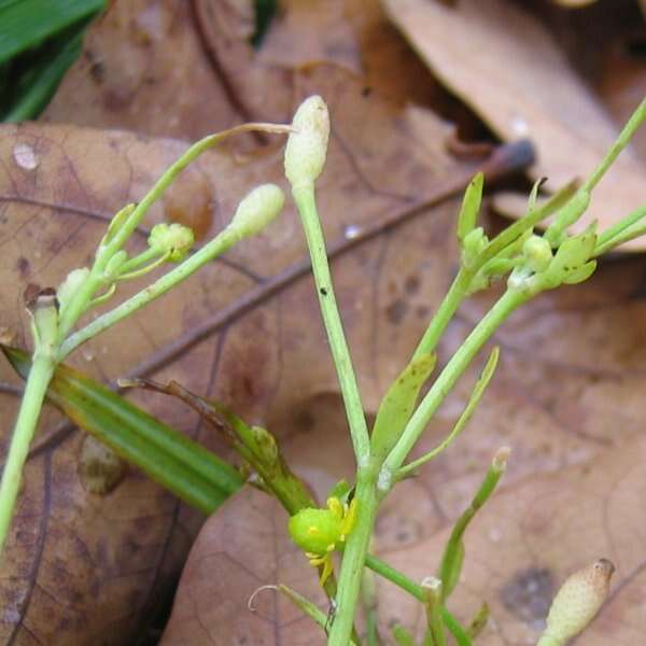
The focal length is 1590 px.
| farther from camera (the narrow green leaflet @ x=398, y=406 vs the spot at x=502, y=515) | the spot at x=502, y=515 |
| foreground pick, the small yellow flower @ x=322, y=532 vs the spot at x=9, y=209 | the small yellow flower @ x=322, y=532 |
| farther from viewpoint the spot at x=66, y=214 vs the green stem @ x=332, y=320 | the spot at x=66, y=214 |
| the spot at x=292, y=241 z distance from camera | 7.8 in |
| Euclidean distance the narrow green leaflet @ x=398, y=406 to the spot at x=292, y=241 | 2.4 in |
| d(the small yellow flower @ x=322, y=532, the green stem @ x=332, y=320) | 0.8 in |
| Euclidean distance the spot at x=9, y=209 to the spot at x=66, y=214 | 0.3 in |
